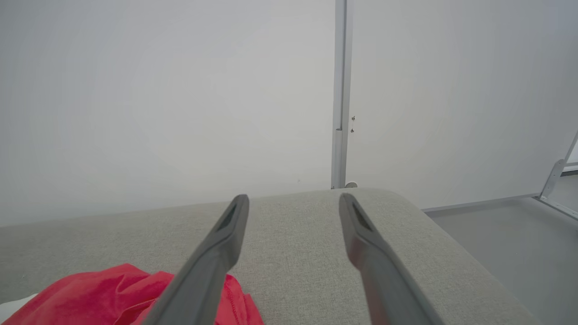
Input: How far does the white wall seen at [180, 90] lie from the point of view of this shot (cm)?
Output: Roughly 54.6 cm.
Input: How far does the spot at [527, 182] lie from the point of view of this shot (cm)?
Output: Roughly 101.4 cm.
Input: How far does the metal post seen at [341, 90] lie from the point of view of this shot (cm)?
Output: Roughly 66.9 cm.
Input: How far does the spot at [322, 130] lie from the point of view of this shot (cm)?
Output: Roughly 65.5 cm.
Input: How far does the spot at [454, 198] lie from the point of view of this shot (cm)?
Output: Roughly 95.5 cm.
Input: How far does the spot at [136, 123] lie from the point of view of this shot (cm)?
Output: Roughly 55.5 cm.
